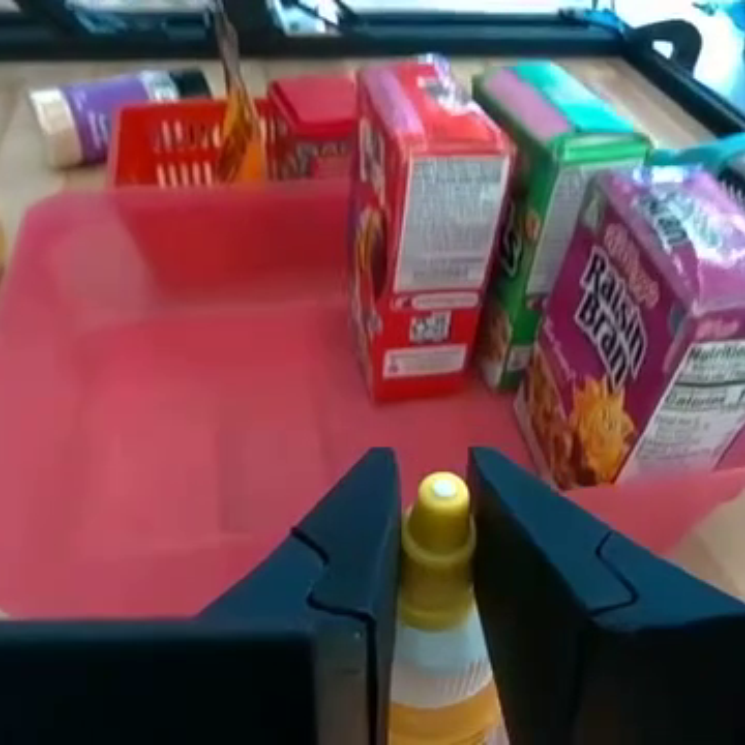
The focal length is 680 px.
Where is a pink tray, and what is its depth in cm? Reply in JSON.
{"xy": [166, 421], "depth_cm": 28.9}
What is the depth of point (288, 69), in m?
0.58
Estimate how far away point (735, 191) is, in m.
0.33
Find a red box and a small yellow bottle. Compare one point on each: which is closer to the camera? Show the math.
Red box: at (433, 156), depth: about 22.5 cm
Small yellow bottle: at (441, 690), depth: about 10.5 cm
Compare the depths: 10.5 < 22.5
Answer: small yellow bottle
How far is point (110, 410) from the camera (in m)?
0.29
